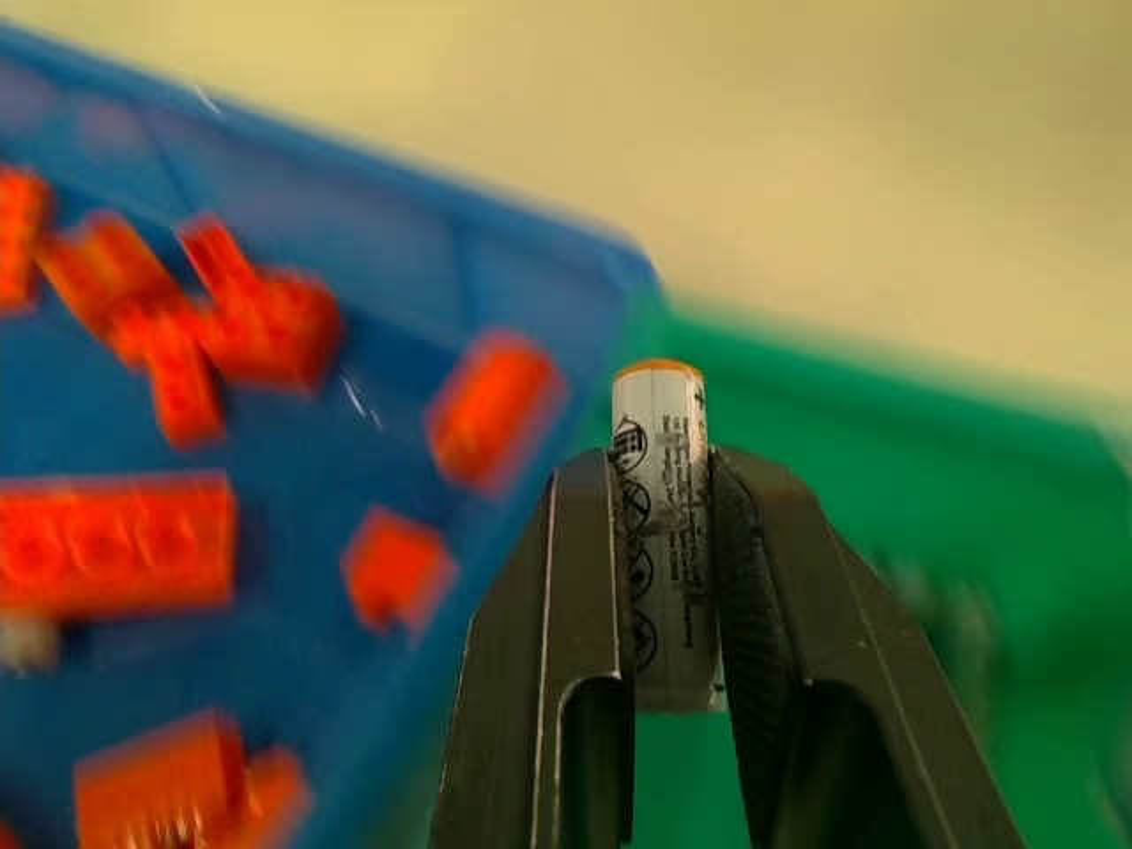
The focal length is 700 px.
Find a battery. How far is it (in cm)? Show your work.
Position in the image: (664, 533)
Endpoints: (654, 362), (678, 712)
Span in the image = sqrt((678 - 654)^2 + (712 - 362)^2) = 351 px
Real span ≈ 4.5 cm
Depth = focal length * real span / span in the image = 700 * 4.5 / 351 = 9.0 cm
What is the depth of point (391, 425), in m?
0.210
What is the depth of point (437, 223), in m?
0.194
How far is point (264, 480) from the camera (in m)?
0.202
